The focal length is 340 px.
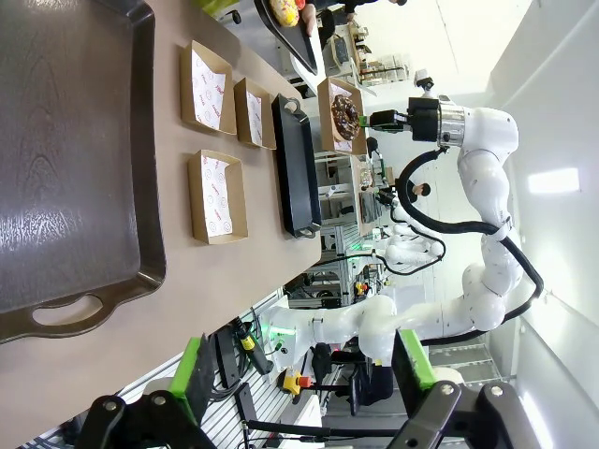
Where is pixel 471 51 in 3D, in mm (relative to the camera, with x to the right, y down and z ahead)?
(1991, -2053, 3195)

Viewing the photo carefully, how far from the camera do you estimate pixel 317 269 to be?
8.366 feet

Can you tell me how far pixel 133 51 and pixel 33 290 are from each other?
12.65 inches

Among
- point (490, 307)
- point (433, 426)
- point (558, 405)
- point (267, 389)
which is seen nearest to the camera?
point (433, 426)

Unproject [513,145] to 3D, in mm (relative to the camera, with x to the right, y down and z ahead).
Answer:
(434, -170, 577)

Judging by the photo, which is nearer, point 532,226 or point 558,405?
point 558,405

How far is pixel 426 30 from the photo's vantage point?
3.192 metres

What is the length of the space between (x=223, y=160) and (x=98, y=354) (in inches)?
15.63

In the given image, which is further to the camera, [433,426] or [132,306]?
[132,306]

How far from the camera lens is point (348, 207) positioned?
2693 millimetres

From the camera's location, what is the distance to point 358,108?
0.681 m

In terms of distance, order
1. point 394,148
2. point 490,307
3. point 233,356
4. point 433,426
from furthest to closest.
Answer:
point 394,148 > point 233,356 > point 490,307 > point 433,426

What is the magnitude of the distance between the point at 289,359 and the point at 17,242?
3.133 feet

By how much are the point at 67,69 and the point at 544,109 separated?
3003 mm

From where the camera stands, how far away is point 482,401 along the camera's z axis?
0.275 feet

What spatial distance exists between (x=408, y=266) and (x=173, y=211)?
231.0 centimetres

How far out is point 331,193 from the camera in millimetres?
2886

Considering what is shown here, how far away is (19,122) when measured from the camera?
0.741 ft

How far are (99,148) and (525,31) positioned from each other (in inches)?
123.48

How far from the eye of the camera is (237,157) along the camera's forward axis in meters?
0.614

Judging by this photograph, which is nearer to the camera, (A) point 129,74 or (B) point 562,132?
(A) point 129,74

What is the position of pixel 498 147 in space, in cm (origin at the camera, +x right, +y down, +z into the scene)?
(40.1, -16.5, 58.8)

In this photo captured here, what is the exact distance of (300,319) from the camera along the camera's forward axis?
3.422 ft
